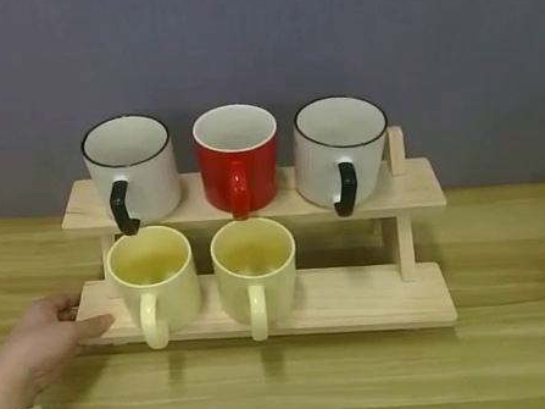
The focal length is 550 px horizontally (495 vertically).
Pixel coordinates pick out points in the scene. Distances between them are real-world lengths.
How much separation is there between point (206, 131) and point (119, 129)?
3.24 inches

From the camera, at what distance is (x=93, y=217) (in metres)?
0.567

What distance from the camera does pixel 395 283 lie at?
59.3cm

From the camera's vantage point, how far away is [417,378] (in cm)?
55.9

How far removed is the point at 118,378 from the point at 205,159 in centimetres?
27.0

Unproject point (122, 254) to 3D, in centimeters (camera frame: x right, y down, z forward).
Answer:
(-14.9, 5.5, 53.8)

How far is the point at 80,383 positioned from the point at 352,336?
0.959 feet

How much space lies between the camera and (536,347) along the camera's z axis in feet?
1.931

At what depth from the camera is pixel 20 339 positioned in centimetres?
48.6

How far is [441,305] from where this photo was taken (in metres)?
0.575

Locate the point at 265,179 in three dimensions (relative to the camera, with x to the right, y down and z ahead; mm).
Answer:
(-7, -28, 560)

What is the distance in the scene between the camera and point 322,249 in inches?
27.98

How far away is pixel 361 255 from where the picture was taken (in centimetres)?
72.4

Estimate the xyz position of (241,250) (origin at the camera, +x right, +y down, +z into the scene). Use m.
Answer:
(-0.032, 0.053, 0.571)

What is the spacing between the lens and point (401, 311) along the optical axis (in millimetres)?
567

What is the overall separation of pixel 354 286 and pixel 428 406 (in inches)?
5.63

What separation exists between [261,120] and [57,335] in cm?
29.6
